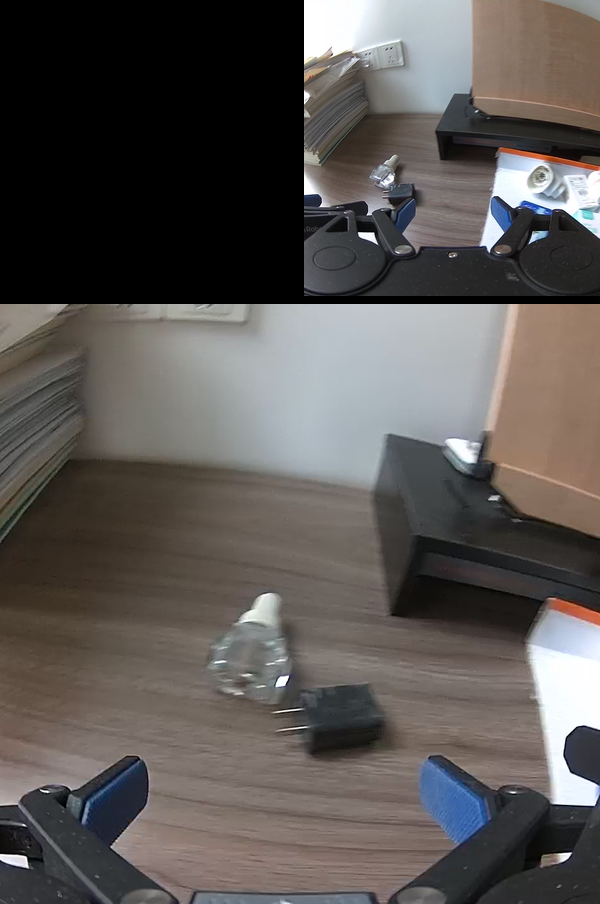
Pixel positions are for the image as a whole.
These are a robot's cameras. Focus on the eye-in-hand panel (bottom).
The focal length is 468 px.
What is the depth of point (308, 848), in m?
0.229
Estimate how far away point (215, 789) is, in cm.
24.5
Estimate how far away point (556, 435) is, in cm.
30.6
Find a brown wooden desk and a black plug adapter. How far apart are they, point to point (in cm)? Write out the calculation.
Brown wooden desk: pixel (99, 616), depth ~ 31.8 cm
Black plug adapter: pixel (342, 716), depth ~ 26.2 cm
Gap across the image ~ 17.8 cm
Depth gap = 31.8 - 26.2 = 5.6 cm
Straight-line distance = sqrt(gap across the image**2 + depth gap**2) = sqrt(17.8**2 + 5.6**2) = 18.7 cm
